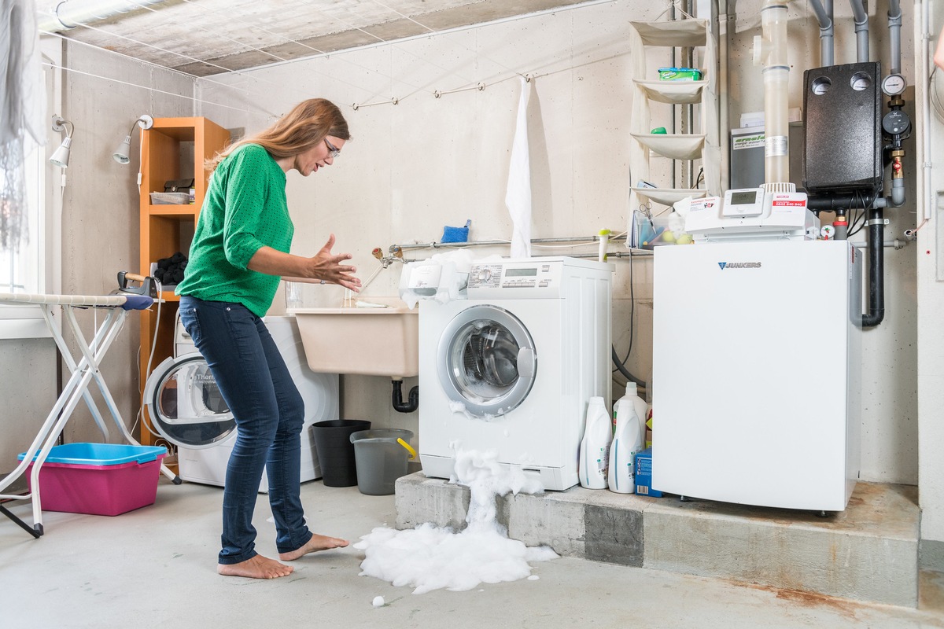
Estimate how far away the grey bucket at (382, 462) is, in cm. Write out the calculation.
Endpoints: (382, 428), (382, 495)
Physical size ≈ 30.7 cm
Apparent size = 495 − 428 = 67 px
Focal length ≈ 720 px
Distance = focal length × physical size / apparent size = 720 × 30.7 / 67 = 329.9 cm
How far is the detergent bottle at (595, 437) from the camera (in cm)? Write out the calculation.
Endpoints: (600, 396), (591, 488)
Physical size ≈ 33.0 cm
Apparent size = √((600 − 591)² + (488 − 396)²) = 92 px
Distance = focal length × physical size / apparent size = 720 × 33.0 / 92 = 258.3 cm
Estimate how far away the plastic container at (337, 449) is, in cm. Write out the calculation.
Endpoints: (339, 419), (339, 487)
Physical size ≈ 32.9 cm
Apparent size = 487 − 419 = 68 px
Distance = focal length × physical size / apparent size = 720 × 32.9 / 68 = 348.4 cm
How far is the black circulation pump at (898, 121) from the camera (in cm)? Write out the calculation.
Endpoints: (882, 122), (910, 122)
Physical size ≈ 10.1 cm
Apparent size = 910 − 882 = 28 px
Distance = focal length × physical size / apparent size = 720 × 10.1 / 28 = 259.7 cm
